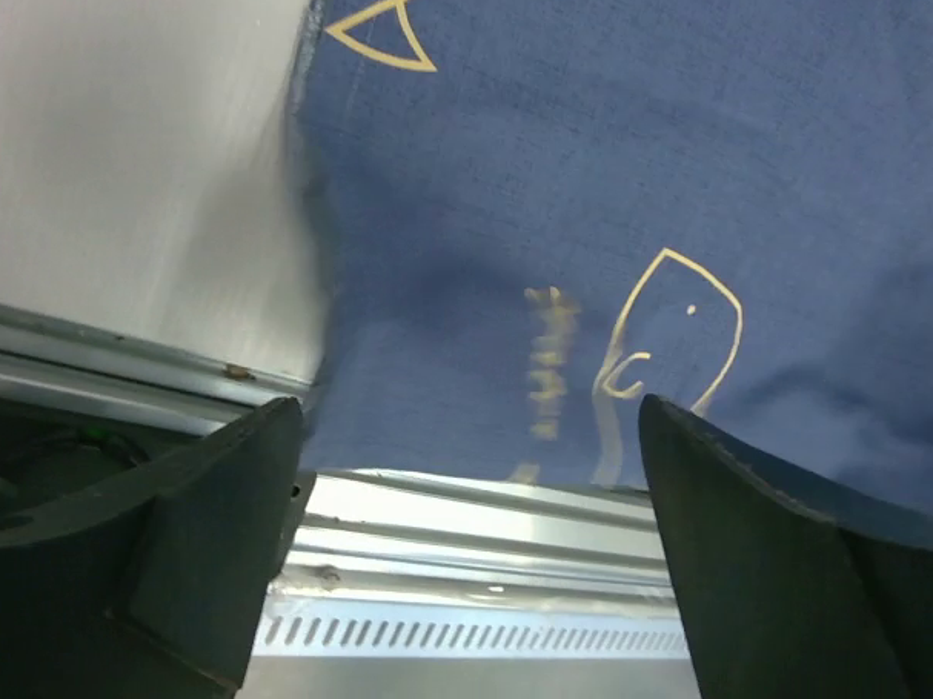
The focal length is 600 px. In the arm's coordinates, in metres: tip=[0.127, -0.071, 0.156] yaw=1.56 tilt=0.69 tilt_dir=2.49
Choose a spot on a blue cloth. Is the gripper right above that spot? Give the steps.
Blue cloth: pixel (618, 183)
Going straight down, the gripper lands at: (331, 280)
Error right in the picture ≈ 0.156 m
Error up in the picture ≈ 0.036 m
Picture right, in the arm's axes = (cos(yaw), sin(yaw)) = (cos(1.56), sin(1.56)) = (0.011, 1.000)
Picture up, in the arm's axes = (-sin(yaw), cos(yaw)) = (-1.000, 0.011)
Move = error right × picture right + error up × picture up = 0.156 × (0.011, 1.000) + 0.036 × (-1.000, 0.011) = (-0.034, 0.156) m
Target = tip + move = (0.127, -0.071) + (-0.034, 0.156) = (0.093, 0.085) m
Distance to move = √((-0.034)² + 0.156²) = 0.160 m
Lined up (within 0.02 m)? 0.160 ≥ 0.02, so no
